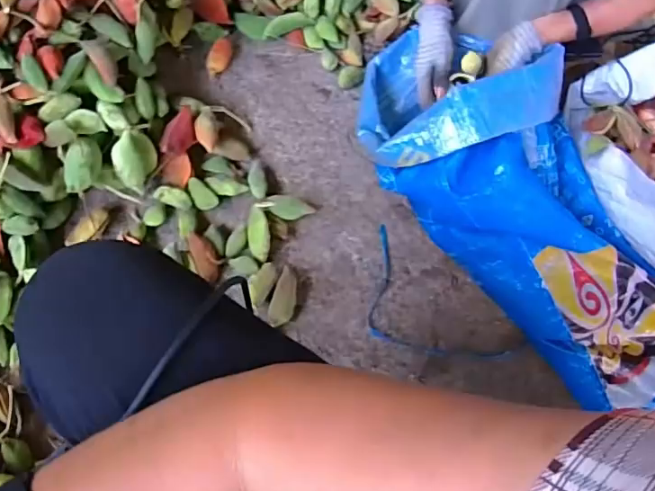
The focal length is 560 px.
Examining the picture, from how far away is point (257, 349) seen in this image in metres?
0.33

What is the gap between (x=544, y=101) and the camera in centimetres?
70.8

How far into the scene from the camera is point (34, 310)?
11.72 inches

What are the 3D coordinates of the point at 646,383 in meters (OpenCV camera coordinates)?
(0.530, 0.232, 0.787)

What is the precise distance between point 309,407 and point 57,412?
17.1cm

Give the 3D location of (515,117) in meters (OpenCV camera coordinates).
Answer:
(0.250, -0.164, 0.685)

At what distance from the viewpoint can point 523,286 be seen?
79.1 centimetres

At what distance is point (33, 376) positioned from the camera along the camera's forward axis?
29.8 centimetres

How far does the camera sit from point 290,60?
3.277 feet

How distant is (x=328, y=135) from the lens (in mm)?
942

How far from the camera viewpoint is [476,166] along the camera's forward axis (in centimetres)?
70.3

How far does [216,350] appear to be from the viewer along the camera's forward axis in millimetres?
305

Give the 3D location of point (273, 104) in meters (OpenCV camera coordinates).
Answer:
(-0.094, -0.249, 0.954)
